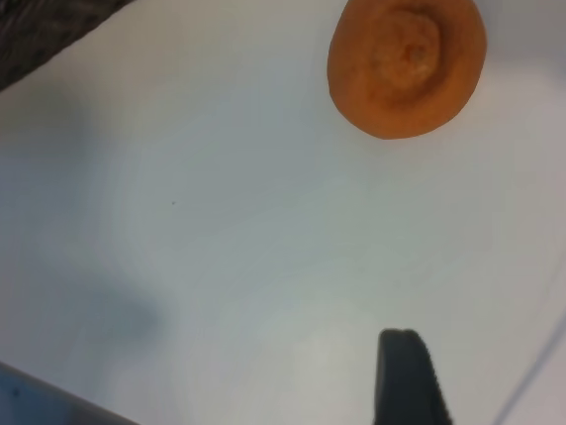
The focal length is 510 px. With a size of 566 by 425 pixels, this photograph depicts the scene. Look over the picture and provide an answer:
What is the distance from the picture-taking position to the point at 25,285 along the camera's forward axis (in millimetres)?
392

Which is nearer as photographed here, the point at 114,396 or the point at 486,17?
the point at 486,17

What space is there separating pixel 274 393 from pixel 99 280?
0.153 metres

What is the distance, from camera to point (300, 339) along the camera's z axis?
355 millimetres

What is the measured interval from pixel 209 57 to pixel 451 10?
0.161m

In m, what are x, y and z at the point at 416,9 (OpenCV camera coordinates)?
(0.071, -0.109, 0.272)

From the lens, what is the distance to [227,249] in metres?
0.360

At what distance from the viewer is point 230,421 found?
1.217ft

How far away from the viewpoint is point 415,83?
0.924 ft

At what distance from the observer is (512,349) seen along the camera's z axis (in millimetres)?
329

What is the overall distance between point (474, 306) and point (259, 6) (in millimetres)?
243

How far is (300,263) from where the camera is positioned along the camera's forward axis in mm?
350

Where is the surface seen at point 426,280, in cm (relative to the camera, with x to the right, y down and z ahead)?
(9.5, 4.5, 33.5)

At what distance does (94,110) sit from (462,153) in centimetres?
25.8

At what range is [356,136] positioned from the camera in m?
0.337

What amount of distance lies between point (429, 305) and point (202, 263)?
0.159m

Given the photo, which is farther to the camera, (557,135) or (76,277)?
(76,277)

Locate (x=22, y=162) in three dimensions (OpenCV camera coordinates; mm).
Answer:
(-195, -37, 385)

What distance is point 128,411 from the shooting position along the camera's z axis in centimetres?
38.6
